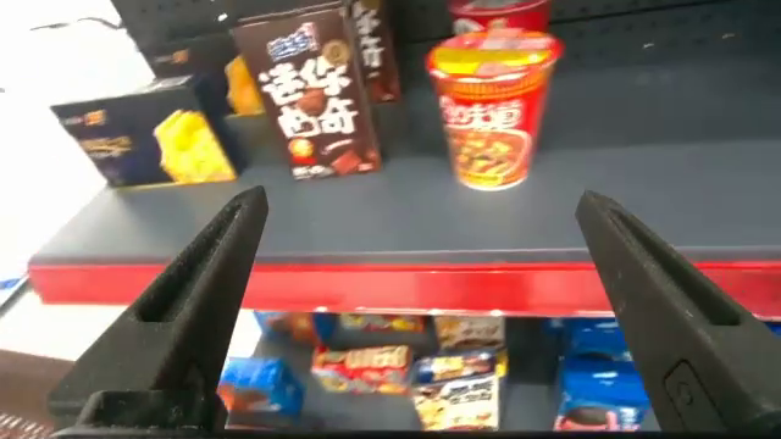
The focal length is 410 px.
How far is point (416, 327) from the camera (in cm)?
60.2
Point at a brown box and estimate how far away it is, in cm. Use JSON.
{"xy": [297, 42], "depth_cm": 28.4}
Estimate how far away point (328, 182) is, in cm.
36.5
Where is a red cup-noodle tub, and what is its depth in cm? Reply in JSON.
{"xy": [492, 65], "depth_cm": 26.2}
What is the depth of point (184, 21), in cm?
44.9
